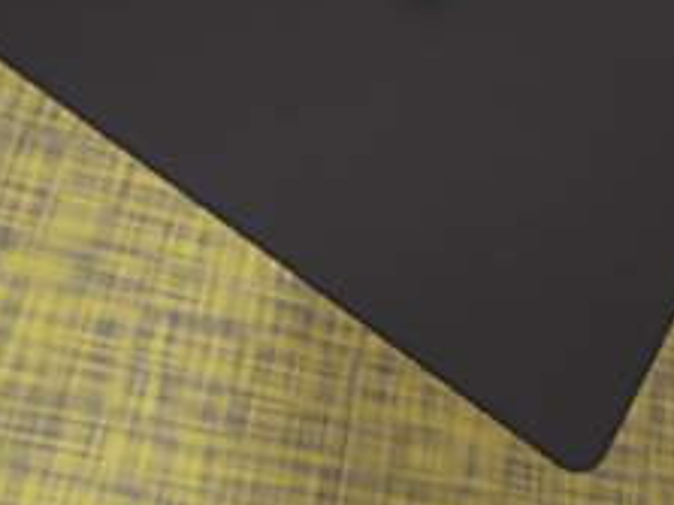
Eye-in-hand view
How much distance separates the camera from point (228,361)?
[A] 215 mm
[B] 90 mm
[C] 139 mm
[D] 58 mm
A
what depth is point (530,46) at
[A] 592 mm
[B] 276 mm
B
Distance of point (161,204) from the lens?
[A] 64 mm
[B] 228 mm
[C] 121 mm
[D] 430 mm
B
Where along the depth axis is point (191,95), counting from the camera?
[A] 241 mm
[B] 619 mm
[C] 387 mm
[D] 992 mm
A
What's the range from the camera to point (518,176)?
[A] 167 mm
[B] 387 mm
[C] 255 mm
C
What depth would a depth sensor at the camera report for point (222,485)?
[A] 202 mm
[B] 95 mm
A
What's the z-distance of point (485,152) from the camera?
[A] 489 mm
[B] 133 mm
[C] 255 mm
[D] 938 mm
C
